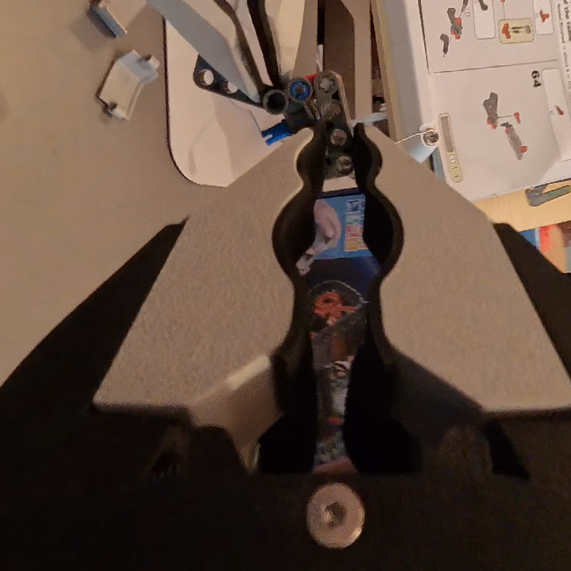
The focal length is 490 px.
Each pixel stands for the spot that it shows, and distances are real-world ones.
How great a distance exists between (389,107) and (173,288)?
0.892ft

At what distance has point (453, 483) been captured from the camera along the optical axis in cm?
5.6

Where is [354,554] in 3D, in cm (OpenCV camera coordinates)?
(0.7, 2.4, 5.3)

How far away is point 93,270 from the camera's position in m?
0.303

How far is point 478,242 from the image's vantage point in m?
0.087

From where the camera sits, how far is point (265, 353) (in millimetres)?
74

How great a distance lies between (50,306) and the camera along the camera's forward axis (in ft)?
0.924

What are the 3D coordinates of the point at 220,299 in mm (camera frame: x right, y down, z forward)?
(-10, 1, 82)

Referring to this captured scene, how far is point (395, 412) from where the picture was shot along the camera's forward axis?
0.080 m

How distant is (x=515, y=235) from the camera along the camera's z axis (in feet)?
0.288

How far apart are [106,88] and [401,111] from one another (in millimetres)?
187

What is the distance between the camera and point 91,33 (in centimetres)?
29.2

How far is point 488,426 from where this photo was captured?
65mm

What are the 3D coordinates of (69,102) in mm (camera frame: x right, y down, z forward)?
(-124, -108, 282)
